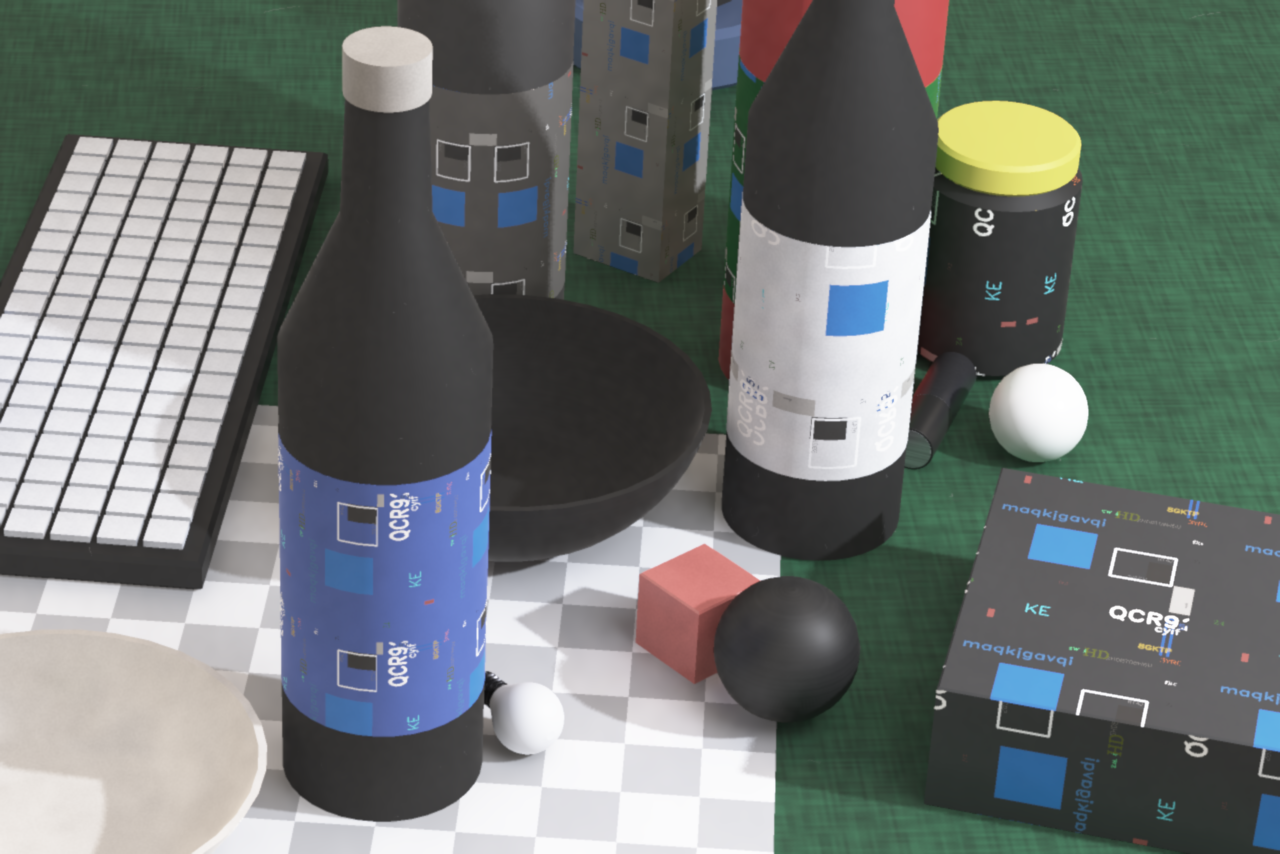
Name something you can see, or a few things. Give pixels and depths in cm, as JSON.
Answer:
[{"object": "keyboard", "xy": [141, 350], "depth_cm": 153.6}, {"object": "ball", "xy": [1038, 413], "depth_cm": 149.9}]

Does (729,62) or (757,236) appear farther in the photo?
(729,62)

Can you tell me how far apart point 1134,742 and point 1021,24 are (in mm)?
703

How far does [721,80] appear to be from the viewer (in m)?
1.809

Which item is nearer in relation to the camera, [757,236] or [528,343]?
[757,236]

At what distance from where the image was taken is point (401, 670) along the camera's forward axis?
1.258m

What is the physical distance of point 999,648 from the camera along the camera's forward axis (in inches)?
51.66

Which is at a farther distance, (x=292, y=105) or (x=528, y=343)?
(x=292, y=105)

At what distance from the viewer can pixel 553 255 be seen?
153.4 centimetres

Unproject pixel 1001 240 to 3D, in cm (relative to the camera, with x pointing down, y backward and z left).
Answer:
(-8.2, -153.7, -15.9)

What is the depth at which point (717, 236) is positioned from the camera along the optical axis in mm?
1684

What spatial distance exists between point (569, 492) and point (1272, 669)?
1.062 ft

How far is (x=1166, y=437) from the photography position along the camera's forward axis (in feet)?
5.079

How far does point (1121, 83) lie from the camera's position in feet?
6.046

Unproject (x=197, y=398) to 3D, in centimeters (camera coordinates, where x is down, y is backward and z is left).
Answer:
(-1.2, -150.5, 19.1)

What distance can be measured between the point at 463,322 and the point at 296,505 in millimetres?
93

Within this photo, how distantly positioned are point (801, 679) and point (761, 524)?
0.457 ft

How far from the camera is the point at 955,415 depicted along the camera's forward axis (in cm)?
153.7
